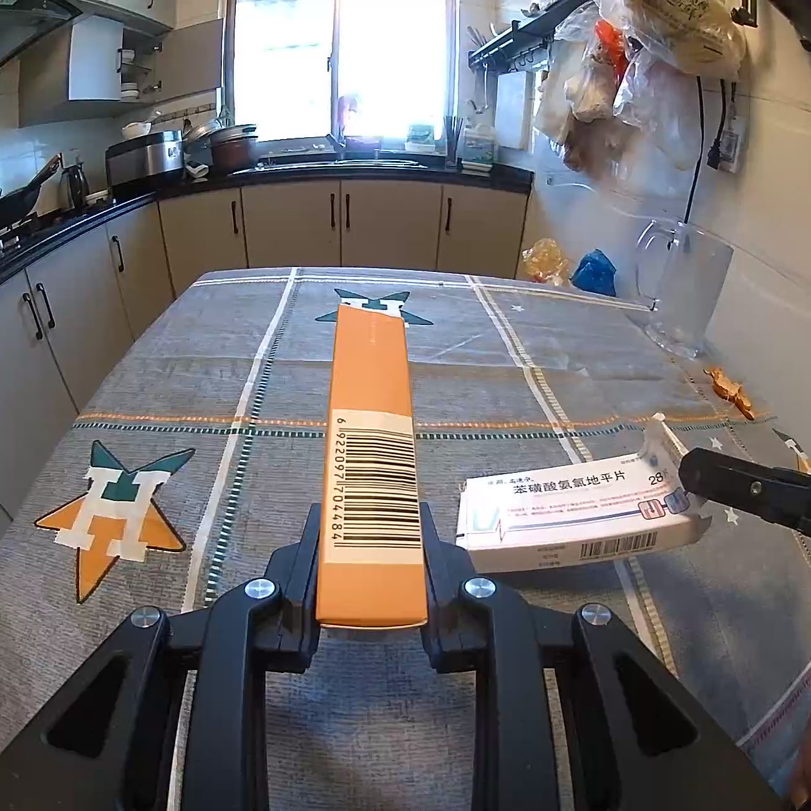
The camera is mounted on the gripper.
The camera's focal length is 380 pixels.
[request] How wide is the orange box where the fingers would close on it? In centimetres, please. A rough figure will do. Answer in JSON.
[reply] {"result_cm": 2}
